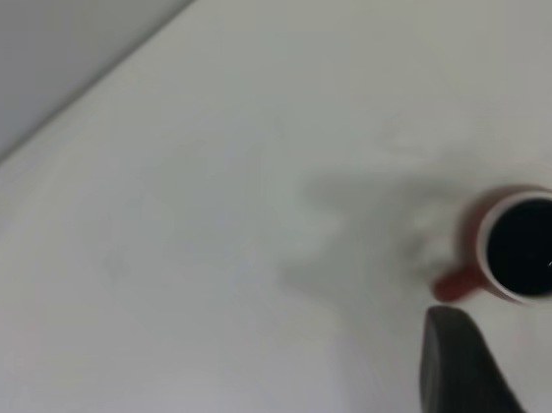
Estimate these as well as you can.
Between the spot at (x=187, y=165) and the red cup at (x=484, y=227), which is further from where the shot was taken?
The spot at (x=187, y=165)
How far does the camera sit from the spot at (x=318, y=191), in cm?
Roughly 55 cm
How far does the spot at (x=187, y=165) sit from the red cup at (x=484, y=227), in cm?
Roughly 28 cm
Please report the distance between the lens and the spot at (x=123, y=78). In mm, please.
Roughly 595 mm
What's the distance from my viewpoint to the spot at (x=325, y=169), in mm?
Roughly 552 mm
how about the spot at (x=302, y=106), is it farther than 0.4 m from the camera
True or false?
True
